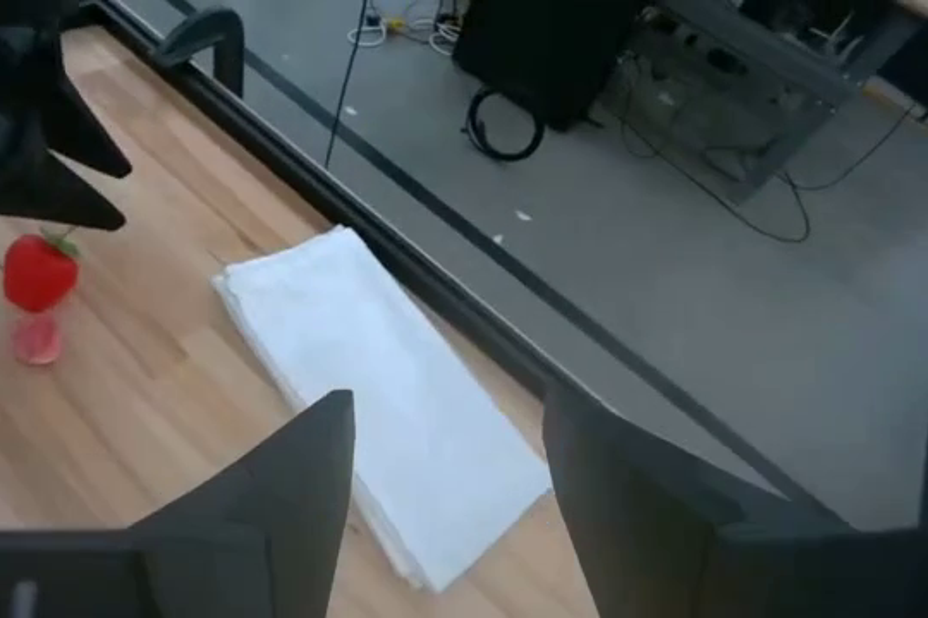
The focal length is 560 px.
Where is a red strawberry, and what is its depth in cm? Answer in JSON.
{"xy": [40, 265], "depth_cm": 31.3}
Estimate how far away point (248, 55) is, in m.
1.986
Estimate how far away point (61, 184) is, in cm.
25.3
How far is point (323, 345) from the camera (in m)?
0.359
